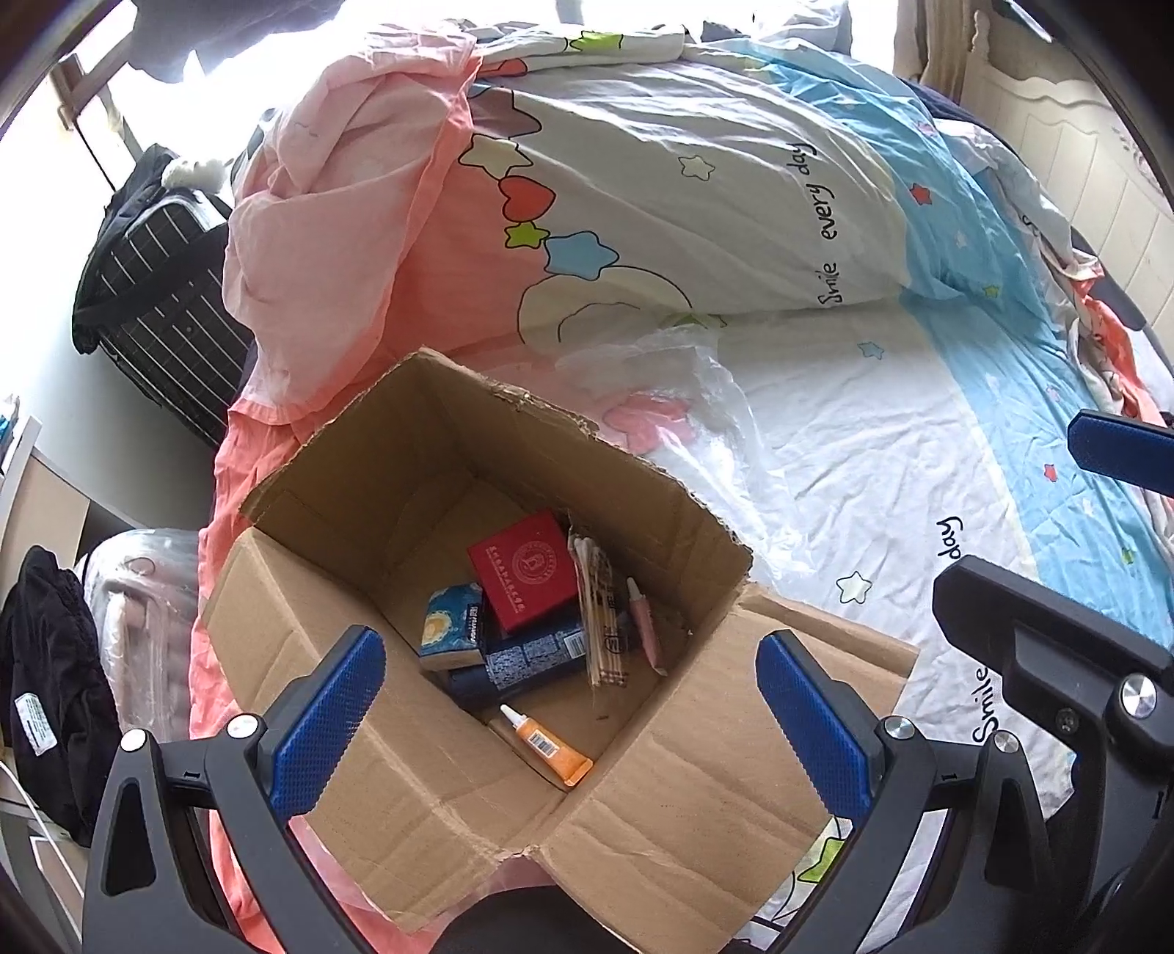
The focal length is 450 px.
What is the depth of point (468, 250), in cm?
34.1
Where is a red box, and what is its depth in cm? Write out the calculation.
Position in the image: (523, 571)
Opposite edges: (505, 528), (548, 612)
Apparent size = √((548 - 505)² + (612 - 528)²) = 94 px
Real size ≈ 6.8 cm
Depth = focal length × real size / apparent size = 450 × 6.8 / 94 = 32.6 cm
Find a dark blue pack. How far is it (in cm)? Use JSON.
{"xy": [529, 661], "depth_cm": 28.6}
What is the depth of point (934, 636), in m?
0.272
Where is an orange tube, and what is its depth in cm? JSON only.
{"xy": [547, 745], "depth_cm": 27.5}
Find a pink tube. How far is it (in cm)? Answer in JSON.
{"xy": [643, 624], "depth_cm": 29.9}
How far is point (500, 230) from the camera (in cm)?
33.7
